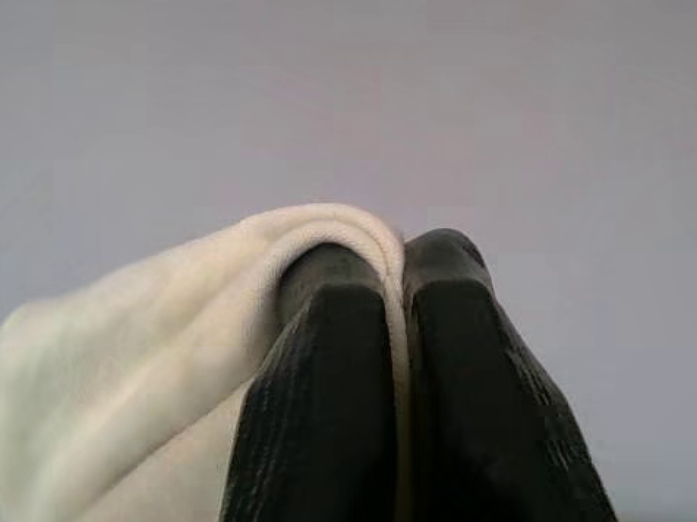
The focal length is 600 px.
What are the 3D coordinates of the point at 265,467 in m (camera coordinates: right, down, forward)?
(-0.008, 0.020, 0.060)

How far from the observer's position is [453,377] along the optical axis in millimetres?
65

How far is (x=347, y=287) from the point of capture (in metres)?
0.077

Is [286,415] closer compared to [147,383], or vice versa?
[286,415]

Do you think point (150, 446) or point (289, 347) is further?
point (150, 446)

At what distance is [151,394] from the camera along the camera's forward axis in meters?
0.105

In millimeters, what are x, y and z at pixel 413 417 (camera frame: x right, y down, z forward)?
(7, 18, 70)

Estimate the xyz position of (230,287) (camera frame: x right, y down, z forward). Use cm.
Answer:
(-2.0, 0.4, 9.8)

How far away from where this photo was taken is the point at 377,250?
0.286 feet

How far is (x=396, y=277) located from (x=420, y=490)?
1.12 inches

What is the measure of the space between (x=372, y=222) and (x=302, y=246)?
1.2 centimetres

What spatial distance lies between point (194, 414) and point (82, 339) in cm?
3.9

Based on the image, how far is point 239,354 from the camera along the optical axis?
0.309 ft

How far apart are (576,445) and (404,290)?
0.028 m

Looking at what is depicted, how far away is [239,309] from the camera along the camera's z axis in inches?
3.72

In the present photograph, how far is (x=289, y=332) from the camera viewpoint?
7.4 centimetres

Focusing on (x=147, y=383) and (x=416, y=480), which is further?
(x=147, y=383)

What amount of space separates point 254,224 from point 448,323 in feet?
0.148

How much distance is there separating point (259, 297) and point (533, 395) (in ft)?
0.148

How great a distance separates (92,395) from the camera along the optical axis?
4.64 inches

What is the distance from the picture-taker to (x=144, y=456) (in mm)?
103
